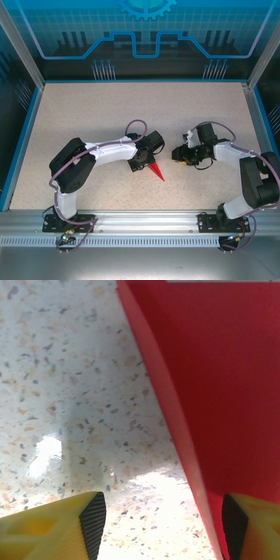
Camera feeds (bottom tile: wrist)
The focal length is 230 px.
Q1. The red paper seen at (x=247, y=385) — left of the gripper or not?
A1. no

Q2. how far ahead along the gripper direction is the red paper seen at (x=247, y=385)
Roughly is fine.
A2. 1 inch

